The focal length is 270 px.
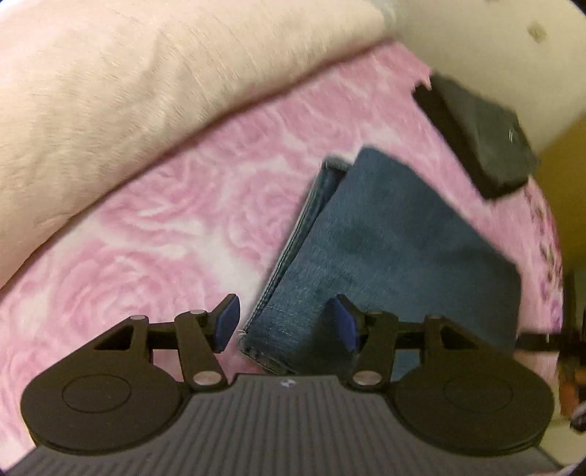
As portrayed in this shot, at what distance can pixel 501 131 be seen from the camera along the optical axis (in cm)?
48.2

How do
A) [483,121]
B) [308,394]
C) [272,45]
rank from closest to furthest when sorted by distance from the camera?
1. [308,394]
2. [272,45]
3. [483,121]

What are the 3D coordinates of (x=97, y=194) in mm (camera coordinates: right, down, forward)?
(-161, -39, 185)

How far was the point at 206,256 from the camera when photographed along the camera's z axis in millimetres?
226

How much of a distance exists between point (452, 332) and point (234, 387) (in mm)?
77

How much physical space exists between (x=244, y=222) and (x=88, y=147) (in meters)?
0.156

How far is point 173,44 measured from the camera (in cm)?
18.0

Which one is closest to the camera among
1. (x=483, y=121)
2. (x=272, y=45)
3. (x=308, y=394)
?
(x=308, y=394)

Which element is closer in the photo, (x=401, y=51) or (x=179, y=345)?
(x=179, y=345)

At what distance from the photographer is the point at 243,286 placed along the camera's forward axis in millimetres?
227

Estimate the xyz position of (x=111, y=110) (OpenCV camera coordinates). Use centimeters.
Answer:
(-13.5, -9.9, 15.7)

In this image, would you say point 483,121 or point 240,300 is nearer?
point 240,300

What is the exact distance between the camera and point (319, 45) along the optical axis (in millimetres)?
341

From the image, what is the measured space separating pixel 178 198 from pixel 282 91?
23.8 cm

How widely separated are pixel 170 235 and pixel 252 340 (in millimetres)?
116

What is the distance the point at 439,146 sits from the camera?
17.92 inches

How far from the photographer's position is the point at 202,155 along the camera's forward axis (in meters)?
0.268

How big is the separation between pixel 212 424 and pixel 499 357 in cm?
8.4

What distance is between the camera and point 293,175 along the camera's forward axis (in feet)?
0.979

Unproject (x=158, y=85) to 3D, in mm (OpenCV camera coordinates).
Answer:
(-110, -129, 181)

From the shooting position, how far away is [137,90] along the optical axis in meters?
0.169

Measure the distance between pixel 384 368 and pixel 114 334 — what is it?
0.091 meters

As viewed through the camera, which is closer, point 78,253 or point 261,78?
point 78,253
